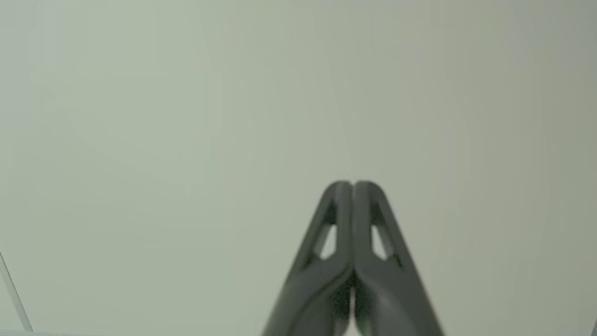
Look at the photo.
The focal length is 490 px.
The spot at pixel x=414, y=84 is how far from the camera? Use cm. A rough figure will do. 71
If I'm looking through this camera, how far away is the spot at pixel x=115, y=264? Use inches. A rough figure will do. 38
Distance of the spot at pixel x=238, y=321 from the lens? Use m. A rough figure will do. 1.00
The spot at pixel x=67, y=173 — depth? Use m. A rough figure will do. 0.88
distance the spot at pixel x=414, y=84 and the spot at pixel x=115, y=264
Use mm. 659
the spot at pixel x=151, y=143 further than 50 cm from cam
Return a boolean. True
